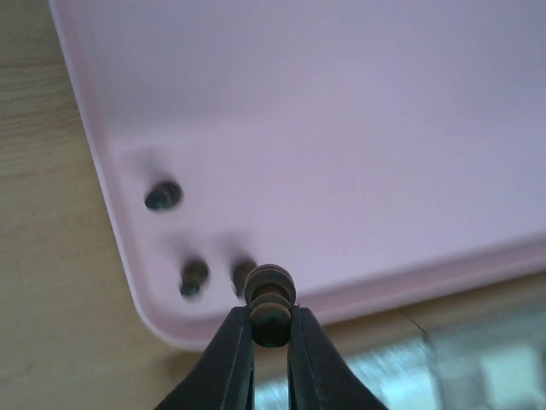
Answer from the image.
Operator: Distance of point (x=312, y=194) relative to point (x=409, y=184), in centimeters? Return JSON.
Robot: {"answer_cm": 5.8}
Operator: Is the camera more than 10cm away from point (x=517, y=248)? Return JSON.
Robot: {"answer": true}
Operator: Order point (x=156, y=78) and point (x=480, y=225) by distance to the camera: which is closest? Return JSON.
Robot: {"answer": "point (x=156, y=78)"}
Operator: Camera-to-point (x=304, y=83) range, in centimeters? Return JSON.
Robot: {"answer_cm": 18.2}
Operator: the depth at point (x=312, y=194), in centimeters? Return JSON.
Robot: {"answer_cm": 18.9}
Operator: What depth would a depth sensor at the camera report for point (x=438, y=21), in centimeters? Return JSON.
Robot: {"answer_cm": 18.4}
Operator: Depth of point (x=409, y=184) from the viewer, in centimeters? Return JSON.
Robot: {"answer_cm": 19.5}
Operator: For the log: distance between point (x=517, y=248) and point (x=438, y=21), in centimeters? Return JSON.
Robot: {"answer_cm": 14.2}
